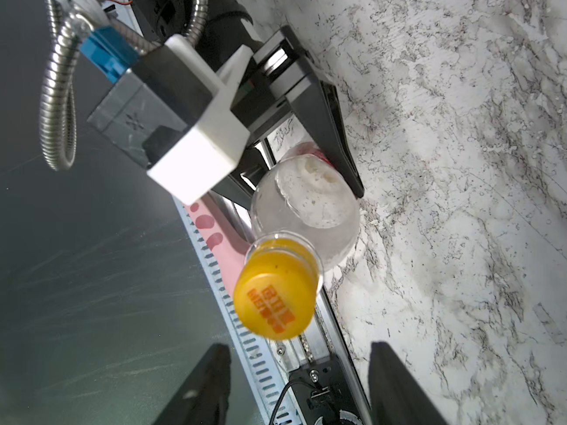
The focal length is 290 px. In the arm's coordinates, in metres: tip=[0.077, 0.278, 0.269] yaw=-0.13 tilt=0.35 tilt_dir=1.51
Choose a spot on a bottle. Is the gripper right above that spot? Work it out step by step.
Bottle: at (304, 207)
Where the gripper would land: (311, 217)
Error right in the picture ≈ -0.002 m
Error up in the picture ≈ 0.039 m
Picture right, in the arm's axes = (cos(yaw), sin(yaw)) = (cos(-0.13), sin(-0.13)) = (0.992, -0.130)
Picture up, in the arm's axes = (-sin(yaw), cos(yaw)) = (0.130, 0.992)
Move = error right · picture right + error up · picture up = -0.002 · (0.992, -0.130) + 0.039 · (0.130, 0.992) = (0.003, 0.039) m
Target = tip + move = (0.077, 0.278) + (0.003, 0.039) = (0.080, 0.317) m
Distance to move = √(0.003² + 0.039²) = 0.039 m
Lined up (within 0.02 m)? 0.039 ≥ 0.02, so no
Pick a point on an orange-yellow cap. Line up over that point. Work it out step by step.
Orange-yellow cap: at (275, 294)
Where the gripper would land: (311, 217)
Error right in the picture ≈ -0.010 m
Error up in the picture ≈ 0.021 m (measured parallel to the ground, though from here the point appears below the landing spot)
Picture right, in the arm's axes = (cos(yaw), sin(yaw)) = (cos(-0.13), sin(-0.13)) = (0.992, -0.130)
Picture up, in the arm's axes = (-sin(yaw), cos(yaw)) = (0.130, 0.992)
Move = error right · picture right + error up · picture up = -0.010 · (0.992, -0.130) + 0.021 · (0.130, 0.992) = (-0.007, 0.022) m
Target = tip + move = (0.077, 0.278) + (-0.007, 0.022) = (0.070, 0.300) m
Distance to move = √((-0.007)² + 0.022²) = 0.023 m
Already lined up (within 0.02 m)? 0.023 ≥ 0.02, so no
